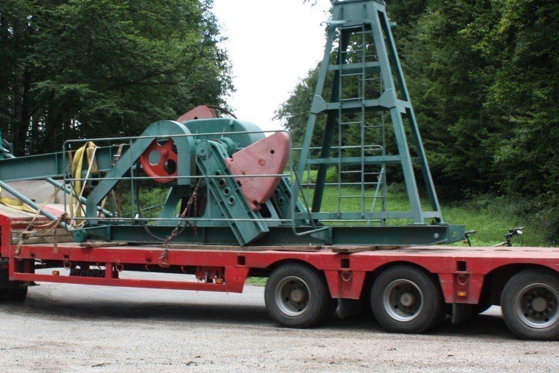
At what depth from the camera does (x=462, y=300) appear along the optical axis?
9945 mm

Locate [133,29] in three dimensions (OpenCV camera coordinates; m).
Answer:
(-5.19, -5.59, 30.10)

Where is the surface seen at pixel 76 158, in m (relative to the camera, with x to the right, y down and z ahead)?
(-3.21, -0.44, 13.29)

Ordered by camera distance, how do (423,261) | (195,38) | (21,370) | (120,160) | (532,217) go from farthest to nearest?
(195,38)
(532,217)
(120,160)
(423,261)
(21,370)

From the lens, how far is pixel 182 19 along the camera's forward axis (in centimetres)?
3367

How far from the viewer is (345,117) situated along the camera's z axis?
39.1 ft

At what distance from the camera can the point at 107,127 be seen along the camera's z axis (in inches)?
1154

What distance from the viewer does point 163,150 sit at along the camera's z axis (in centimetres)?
1228

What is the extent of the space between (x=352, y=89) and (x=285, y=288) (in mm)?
2895

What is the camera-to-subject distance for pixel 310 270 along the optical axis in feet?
35.8

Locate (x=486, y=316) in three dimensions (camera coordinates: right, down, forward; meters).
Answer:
(2.78, 1.75, 11.87)

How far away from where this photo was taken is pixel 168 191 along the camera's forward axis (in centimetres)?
1243

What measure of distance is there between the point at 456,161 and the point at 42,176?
29.2 m

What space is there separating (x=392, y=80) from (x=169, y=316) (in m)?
4.57

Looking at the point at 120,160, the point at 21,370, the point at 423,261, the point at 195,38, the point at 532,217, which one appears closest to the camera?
the point at 21,370

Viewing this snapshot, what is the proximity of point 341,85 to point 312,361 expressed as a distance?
4.37 meters

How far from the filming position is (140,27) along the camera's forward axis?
31.3 meters

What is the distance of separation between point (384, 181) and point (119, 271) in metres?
4.06

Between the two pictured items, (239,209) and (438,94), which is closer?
(239,209)

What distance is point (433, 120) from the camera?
41.6 metres

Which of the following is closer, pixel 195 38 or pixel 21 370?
pixel 21 370

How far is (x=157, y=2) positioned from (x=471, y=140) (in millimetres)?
16611

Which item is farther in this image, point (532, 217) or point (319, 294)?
point (532, 217)
